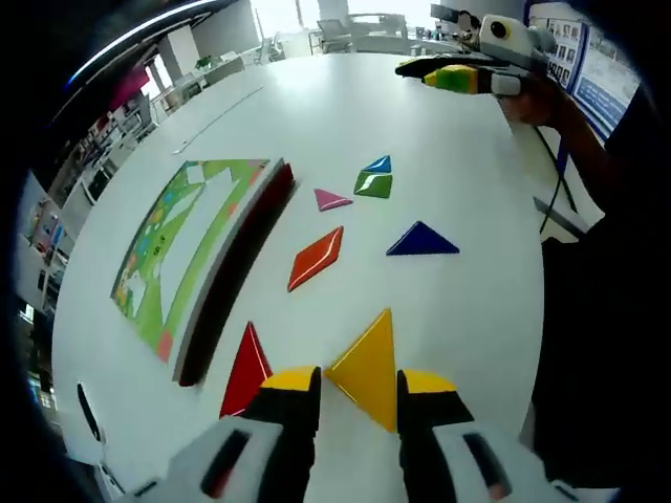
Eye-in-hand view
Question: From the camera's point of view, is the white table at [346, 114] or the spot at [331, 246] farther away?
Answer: The more distant is the white table at [346, 114].

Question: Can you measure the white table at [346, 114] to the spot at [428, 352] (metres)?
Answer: Estimated: 0.315 metres.

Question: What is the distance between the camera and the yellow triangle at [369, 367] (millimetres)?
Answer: The depth is 128 millimetres.

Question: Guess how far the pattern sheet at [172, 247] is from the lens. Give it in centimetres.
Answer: Approximately 15.8 centimetres.

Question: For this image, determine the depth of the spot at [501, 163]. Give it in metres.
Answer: Maybe 0.207 metres.

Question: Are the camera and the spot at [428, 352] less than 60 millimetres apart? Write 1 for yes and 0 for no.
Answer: 0

